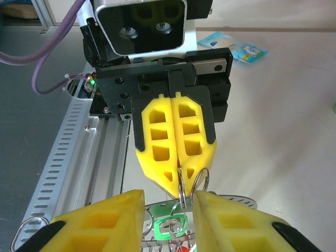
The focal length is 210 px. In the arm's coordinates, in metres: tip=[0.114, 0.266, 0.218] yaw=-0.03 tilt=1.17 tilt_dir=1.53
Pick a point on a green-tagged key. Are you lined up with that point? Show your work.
Green-tagged key: at (169, 228)
Where the gripper would land if it went straight down: (167, 225)
Gap right in the picture ~ 0.001 m
Gap up in the picture ~ -0.001 m
Picture right, in the arm's axes = (cos(yaw), sin(yaw)) = (cos(-0.03), sin(-0.03)) = (1.000, -0.030)
Picture up, in the arm's axes = (-sin(yaw), cos(yaw)) = (0.030, 1.000)
Move = gap right * picture right + gap up * picture up = 0.001 * (1.000, -0.030) + (-0.001) * (0.030, 1.000) = (0.001, -0.001) m
Target = tip + move = (0.114, 0.266) + (0.001, -0.001) = (0.115, 0.265) m
Distance to move = sqrt(0.001**2 + (-0.001)**2) = 0.001 m
Lined up (within 0.02 m)? 0.001 < 0.02, so yes
